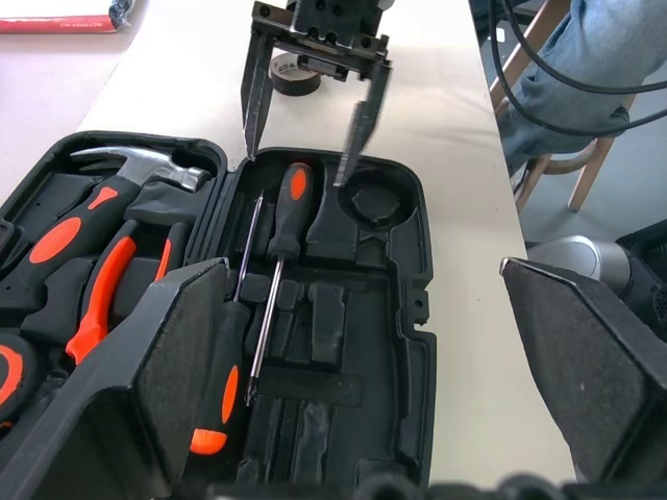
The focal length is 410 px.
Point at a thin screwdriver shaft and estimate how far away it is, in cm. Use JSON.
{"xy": [261, 200], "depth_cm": 29.1}
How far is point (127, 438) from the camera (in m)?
0.060
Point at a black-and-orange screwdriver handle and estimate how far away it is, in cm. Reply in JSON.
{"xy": [293, 208], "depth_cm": 27.7}
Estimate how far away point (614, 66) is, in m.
0.619
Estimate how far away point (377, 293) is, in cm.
26.6
